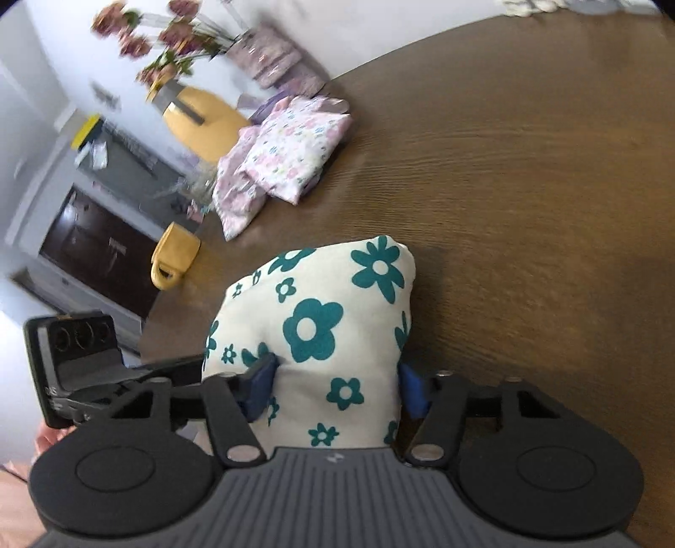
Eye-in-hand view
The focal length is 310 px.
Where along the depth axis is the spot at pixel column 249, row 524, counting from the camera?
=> That's 3.8 cm.
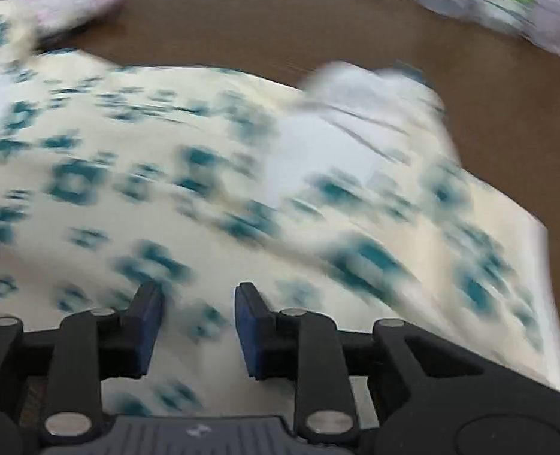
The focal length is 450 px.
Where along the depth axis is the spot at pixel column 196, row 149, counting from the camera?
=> That's 23.0 cm.
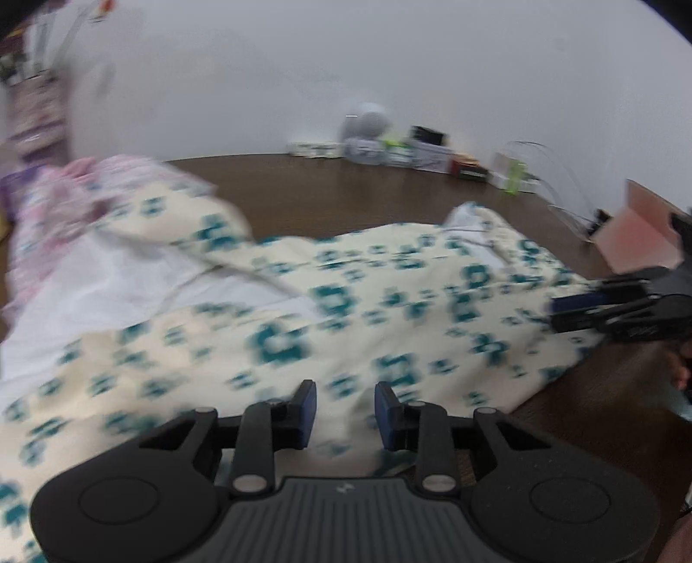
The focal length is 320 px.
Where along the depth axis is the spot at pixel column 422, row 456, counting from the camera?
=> That's 7.1 cm.
